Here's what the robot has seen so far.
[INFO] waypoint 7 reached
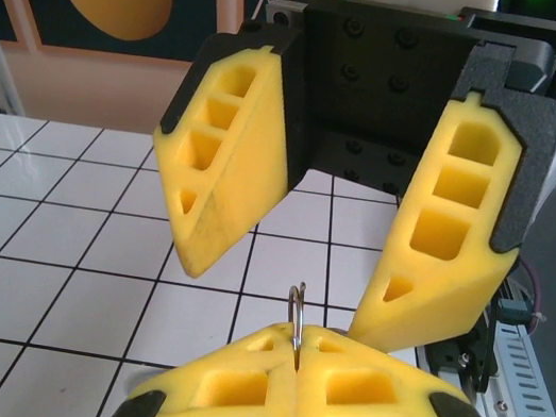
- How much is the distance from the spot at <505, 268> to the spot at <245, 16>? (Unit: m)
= 0.642
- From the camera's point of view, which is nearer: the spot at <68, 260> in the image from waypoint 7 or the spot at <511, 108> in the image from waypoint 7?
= spot at <511, 108> in the image from waypoint 7
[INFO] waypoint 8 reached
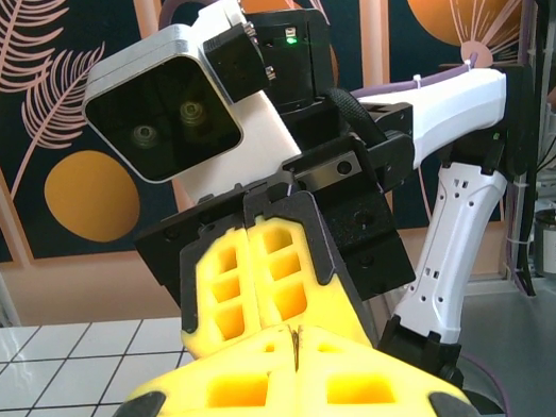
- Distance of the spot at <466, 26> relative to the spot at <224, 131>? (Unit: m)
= 0.624
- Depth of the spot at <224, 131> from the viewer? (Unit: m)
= 0.158
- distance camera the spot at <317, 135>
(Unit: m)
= 0.260
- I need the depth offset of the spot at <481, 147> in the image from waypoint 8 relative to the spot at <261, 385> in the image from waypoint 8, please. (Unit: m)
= 0.357
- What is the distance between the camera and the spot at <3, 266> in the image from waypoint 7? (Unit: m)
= 0.500
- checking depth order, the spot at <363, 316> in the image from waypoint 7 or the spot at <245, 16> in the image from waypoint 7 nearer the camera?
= spot at <363, 316> in the image from waypoint 7
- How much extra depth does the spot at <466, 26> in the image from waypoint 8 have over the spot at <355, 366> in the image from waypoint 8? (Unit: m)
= 0.560
